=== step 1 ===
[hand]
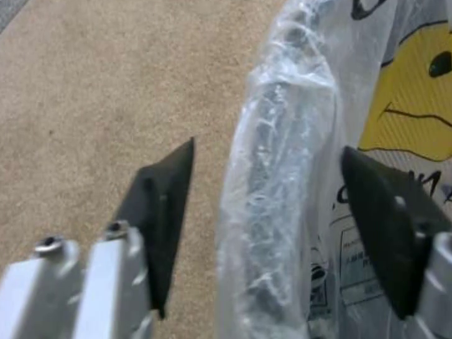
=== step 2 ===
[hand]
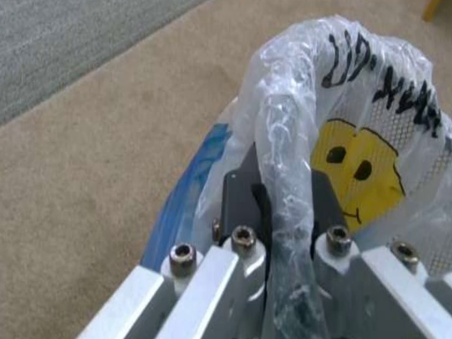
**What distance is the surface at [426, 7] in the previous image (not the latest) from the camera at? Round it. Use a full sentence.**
The camera sees the surface at [426, 7] in the previous image (not the latest) at a depth of 0.14 m.

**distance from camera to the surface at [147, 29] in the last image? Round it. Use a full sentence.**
The distance between the lens and the surface at [147, 29] in the last image is 0.73 m.

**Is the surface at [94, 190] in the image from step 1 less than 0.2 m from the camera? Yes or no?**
No.

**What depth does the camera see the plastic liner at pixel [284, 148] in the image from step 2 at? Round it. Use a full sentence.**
The plastic liner at pixel [284, 148] in the image from step 2 is at a depth of 0.10 m.

